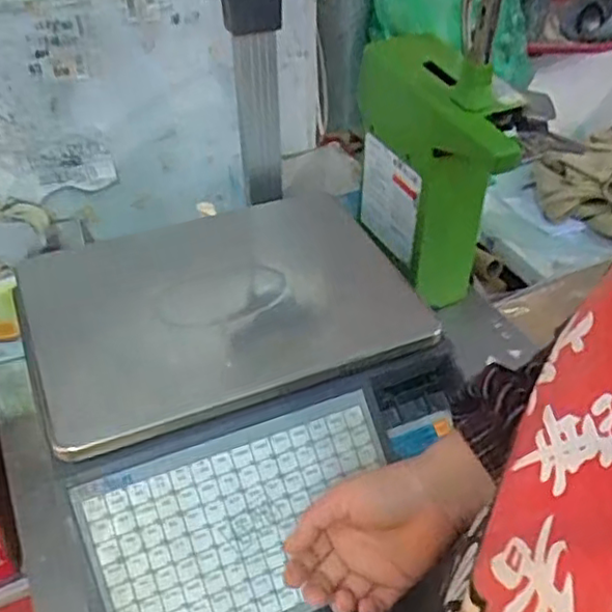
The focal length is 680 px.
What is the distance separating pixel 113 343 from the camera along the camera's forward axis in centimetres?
57.7

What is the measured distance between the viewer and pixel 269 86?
0.725m

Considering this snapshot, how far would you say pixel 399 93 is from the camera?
2.501 feet

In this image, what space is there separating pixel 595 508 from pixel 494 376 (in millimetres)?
245

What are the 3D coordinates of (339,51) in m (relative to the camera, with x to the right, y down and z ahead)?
(0.054, -0.398, 1.088)

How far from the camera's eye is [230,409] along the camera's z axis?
520 mm

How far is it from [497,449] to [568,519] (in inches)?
8.86

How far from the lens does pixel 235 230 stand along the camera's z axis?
0.706 metres

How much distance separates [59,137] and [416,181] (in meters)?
0.416

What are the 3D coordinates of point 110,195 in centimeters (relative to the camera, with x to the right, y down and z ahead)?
(-24.5, -13.7, 86.8)

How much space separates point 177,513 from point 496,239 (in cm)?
103.8

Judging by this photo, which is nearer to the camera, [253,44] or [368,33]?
[253,44]

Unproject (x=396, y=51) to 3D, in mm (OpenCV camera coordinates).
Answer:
(103, -286, 781)

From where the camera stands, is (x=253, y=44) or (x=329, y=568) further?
(x=253, y=44)

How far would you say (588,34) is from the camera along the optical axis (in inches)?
57.18

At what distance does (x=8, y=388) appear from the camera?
0.764 meters

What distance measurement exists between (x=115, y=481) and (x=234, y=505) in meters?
0.091

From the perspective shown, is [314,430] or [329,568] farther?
[314,430]

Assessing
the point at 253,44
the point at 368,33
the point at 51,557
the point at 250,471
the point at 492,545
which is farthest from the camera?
the point at 368,33

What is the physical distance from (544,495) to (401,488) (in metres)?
0.222

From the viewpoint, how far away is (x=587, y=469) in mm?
222

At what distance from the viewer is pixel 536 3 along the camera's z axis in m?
1.349

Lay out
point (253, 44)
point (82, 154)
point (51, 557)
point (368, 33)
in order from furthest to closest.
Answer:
point (368, 33) > point (82, 154) > point (253, 44) > point (51, 557)
